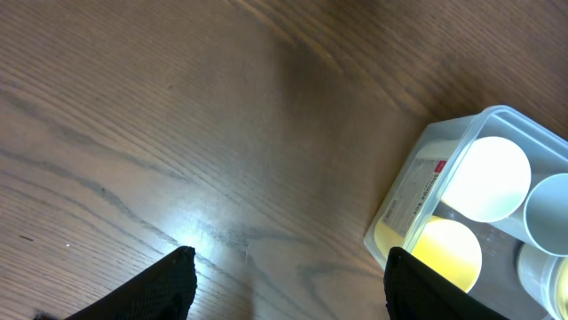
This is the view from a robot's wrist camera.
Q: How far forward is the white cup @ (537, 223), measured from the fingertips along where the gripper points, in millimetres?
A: Looks like 143 mm.
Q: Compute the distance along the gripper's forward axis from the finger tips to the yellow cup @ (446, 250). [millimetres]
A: 124 mm along the approach axis.
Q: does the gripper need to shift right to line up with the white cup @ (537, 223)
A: Yes
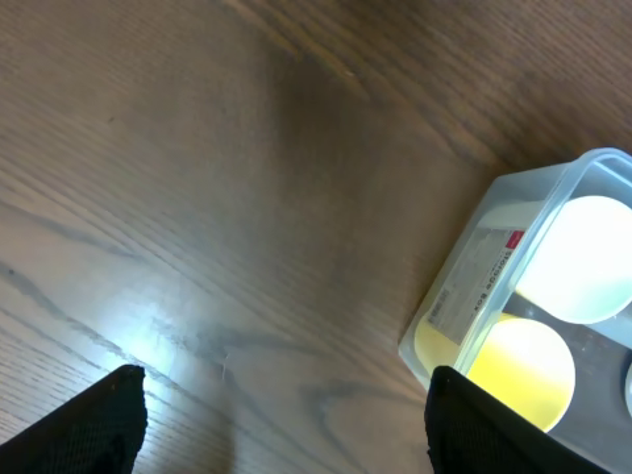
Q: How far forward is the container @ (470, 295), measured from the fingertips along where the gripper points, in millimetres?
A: Looks like 151 mm.
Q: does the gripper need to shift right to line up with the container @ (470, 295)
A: Yes
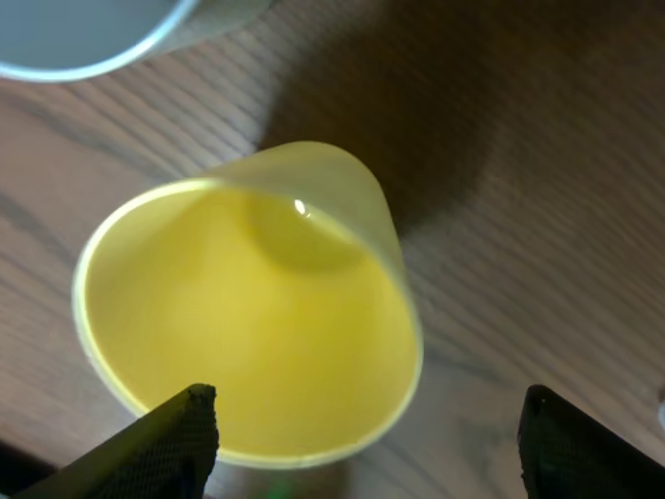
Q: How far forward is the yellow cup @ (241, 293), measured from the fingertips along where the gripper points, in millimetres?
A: Looks like 65 mm.
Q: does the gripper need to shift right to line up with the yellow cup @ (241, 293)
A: No
